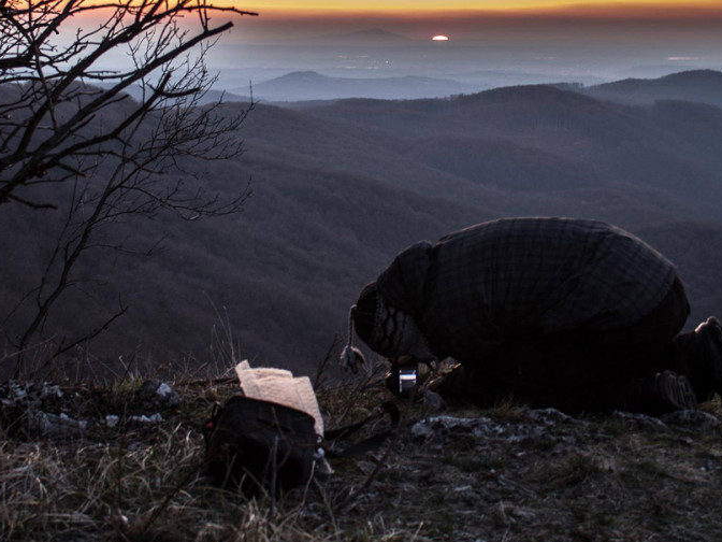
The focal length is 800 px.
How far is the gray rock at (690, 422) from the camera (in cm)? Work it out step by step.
Endpoints: (661, 421), (720, 421)
True size ≈ 27.5 cm
Size in the image = 720 - 661 = 59 px
Depth = focal length × true size / size in the image = 800 × 27.5 / 59 = 372.9 cm
